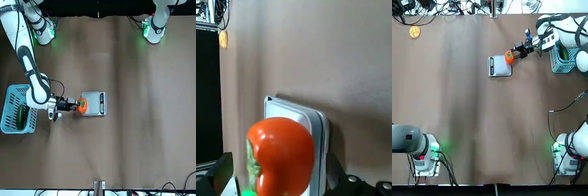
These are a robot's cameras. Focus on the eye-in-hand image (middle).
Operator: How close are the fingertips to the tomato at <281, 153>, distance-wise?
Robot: 1.7cm.
